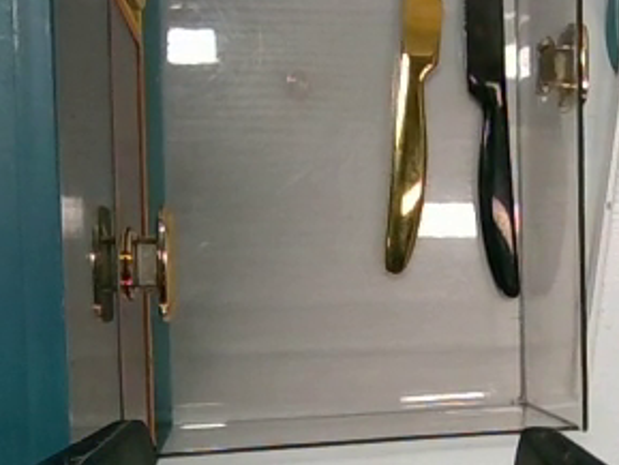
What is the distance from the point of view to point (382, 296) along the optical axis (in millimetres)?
412

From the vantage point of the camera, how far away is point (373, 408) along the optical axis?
40.9cm

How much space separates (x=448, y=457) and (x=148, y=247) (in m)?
0.207

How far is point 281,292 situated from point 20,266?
239mm

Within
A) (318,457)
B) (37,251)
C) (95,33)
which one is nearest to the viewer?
(37,251)

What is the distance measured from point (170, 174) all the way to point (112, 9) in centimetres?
15.4

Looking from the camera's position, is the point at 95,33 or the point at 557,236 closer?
the point at 95,33

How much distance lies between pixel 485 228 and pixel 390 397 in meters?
0.096

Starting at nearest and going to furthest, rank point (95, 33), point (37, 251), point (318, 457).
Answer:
1. point (37, 251)
2. point (95, 33)
3. point (318, 457)

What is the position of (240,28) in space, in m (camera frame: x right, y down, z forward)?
(-0.031, -0.094, 0.413)

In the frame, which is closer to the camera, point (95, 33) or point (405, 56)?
point (95, 33)

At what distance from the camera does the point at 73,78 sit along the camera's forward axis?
196mm

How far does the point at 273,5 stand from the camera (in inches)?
16.32

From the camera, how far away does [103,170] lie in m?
0.239

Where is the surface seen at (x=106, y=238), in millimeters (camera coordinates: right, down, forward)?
(-57, 2, 242)

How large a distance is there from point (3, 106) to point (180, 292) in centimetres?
23.5

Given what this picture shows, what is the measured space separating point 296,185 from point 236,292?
0.059 metres

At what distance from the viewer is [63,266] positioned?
17.6 centimetres

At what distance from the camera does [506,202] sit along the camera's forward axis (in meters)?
0.418

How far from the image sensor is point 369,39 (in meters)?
0.417

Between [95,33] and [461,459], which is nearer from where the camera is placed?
[95,33]

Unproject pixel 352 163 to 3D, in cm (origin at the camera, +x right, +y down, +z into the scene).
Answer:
(2.1, -3.2, 41.4)

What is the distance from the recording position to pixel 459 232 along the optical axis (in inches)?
16.38
